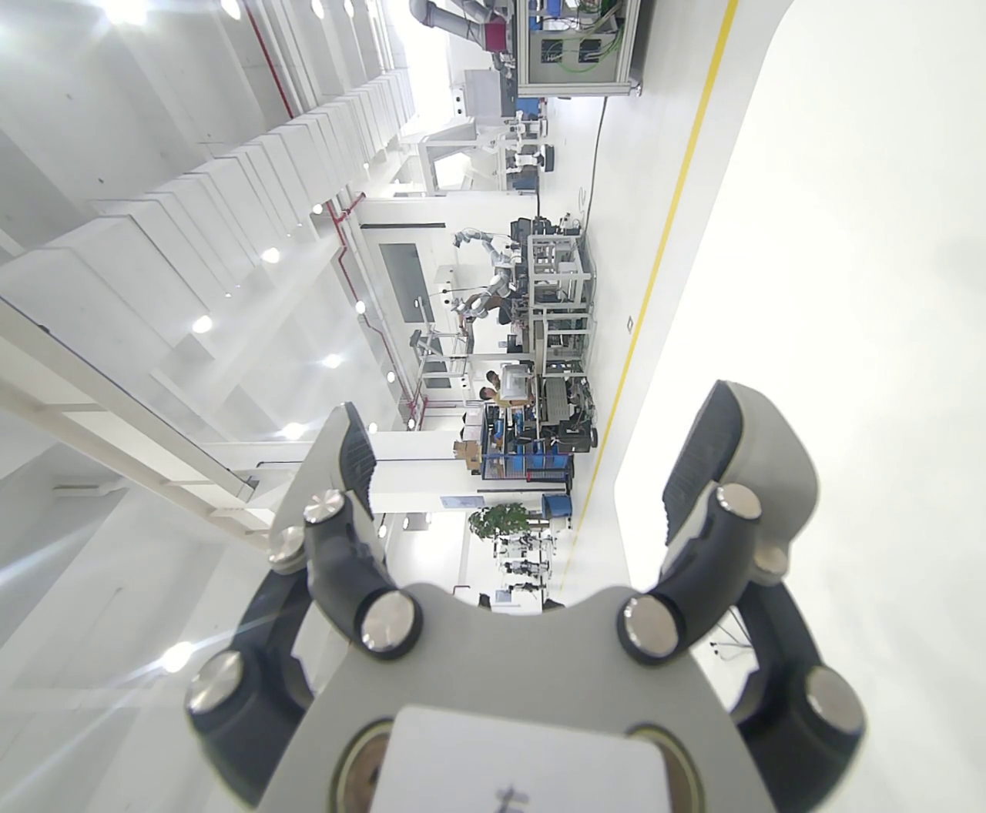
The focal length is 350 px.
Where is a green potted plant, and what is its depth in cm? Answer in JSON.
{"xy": [494, 520], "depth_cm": 613.7}
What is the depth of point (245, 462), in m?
4.17
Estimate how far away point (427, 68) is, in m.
6.07
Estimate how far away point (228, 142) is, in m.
4.16
